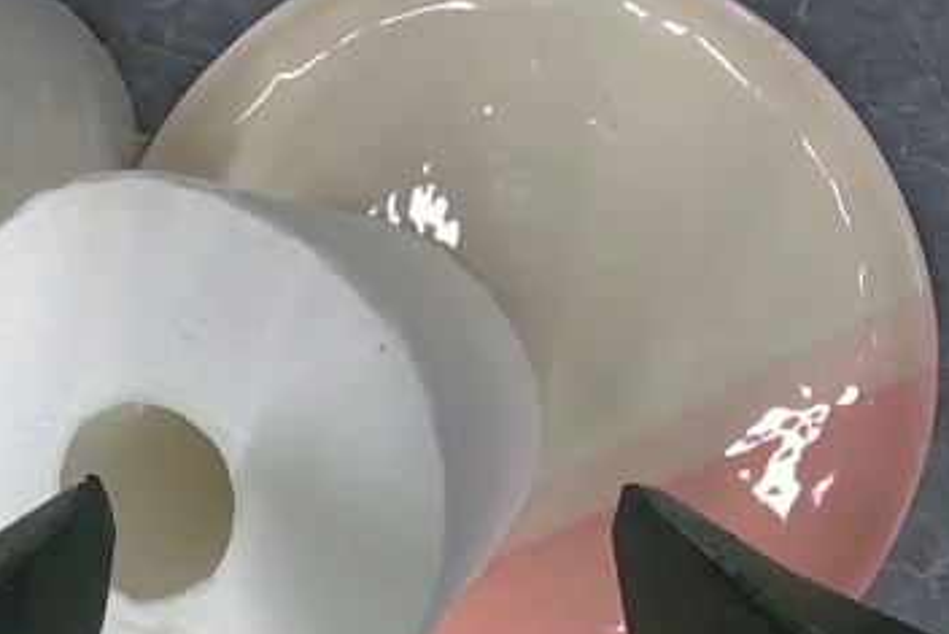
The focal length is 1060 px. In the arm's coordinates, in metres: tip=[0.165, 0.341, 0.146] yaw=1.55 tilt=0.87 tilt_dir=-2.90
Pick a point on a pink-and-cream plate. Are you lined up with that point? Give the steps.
Pink-and-cream plate: pixel (648, 254)
Where the gripper would land if it went straight down: (401, 488)
Offset right in the picture ≈ 0.034 m
Offset up in the picture ≈ 0.044 m
Picture right, in the arm's axes = (cos(yaw), sin(yaw)) = (cos(1.55), sin(1.55)) = (0.021, 1.000)
Picture up, in the arm's axes = (-sin(yaw), cos(yaw)) = (-1.000, 0.021)
Move = offset right × picture right + offset up × picture up = 0.034 × (0.021, 1.000) + 0.044 × (-1.000, 0.021) = (-0.043, 0.035) m
Goal = tip + move = (0.165, 0.341) + (-0.043, 0.035) = (0.122, 0.376) m
Length of the move = √((-0.043)² + 0.035²) = 0.055 m
Lined up (within 0.02 m)? 0.055 ≥ 0.02, so no
